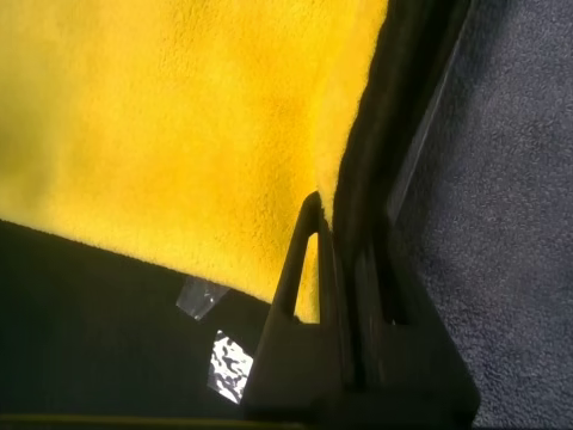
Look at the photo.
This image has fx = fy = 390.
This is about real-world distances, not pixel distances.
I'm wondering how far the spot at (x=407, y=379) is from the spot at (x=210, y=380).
About 4.8 in
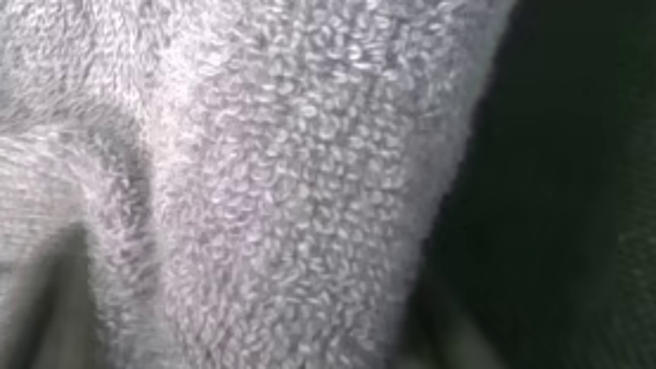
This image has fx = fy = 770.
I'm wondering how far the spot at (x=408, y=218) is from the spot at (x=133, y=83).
About 1.8 in
